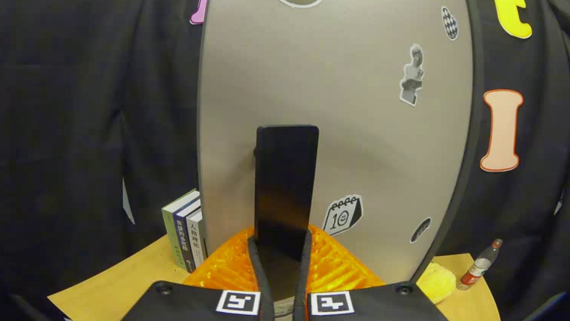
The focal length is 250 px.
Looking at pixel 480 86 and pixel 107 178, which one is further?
pixel 107 178

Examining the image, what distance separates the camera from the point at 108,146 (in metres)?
0.78

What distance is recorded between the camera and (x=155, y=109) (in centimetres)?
80.4

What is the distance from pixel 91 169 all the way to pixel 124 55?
0.52 m

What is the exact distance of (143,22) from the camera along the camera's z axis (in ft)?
2.40

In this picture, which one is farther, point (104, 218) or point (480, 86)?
point (104, 218)

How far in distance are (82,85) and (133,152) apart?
36.8cm

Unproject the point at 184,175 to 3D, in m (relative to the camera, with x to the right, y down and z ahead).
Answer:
(-0.361, 0.071, 0.845)

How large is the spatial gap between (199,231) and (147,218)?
1.856ft

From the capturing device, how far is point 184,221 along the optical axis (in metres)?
0.53

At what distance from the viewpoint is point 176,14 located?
27.71 inches

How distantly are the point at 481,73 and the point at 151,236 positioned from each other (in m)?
1.23

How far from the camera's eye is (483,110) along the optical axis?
56.1cm

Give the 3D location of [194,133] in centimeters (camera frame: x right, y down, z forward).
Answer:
(-30.5, -9.9, 79.8)

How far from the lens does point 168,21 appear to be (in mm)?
718

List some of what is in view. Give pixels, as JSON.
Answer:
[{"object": "light wooden table", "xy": [116, 295]}, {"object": "red cap", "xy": [498, 243]}]

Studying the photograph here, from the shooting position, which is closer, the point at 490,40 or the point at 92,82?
the point at 490,40

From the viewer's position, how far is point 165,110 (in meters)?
0.80
